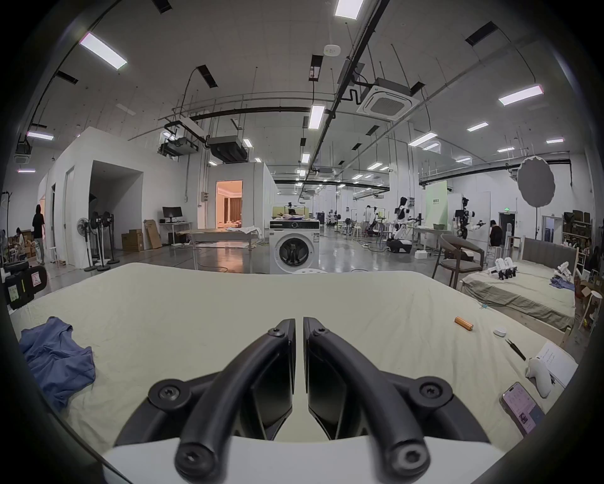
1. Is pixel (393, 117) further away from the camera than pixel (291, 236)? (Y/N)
Y.
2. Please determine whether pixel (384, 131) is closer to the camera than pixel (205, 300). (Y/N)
N.
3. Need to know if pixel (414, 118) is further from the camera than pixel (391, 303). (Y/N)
Y.
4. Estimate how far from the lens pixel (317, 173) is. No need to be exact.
Pixel (317, 173) sits about 26 ft away.
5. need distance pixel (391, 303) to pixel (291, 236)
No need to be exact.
approx 5 ft
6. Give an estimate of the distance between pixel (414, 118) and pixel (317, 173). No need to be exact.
The distance is about 17 ft.
